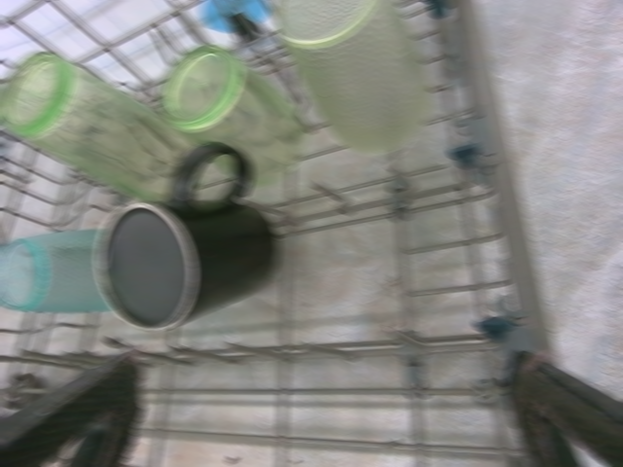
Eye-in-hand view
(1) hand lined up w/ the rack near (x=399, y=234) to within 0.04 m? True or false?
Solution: false
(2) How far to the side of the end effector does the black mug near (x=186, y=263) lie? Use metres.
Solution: left: 0.077 m
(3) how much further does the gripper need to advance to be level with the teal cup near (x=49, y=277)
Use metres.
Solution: 0.157 m
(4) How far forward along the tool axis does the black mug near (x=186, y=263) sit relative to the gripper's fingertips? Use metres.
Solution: 0.116 m
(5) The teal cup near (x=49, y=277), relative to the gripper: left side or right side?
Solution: left
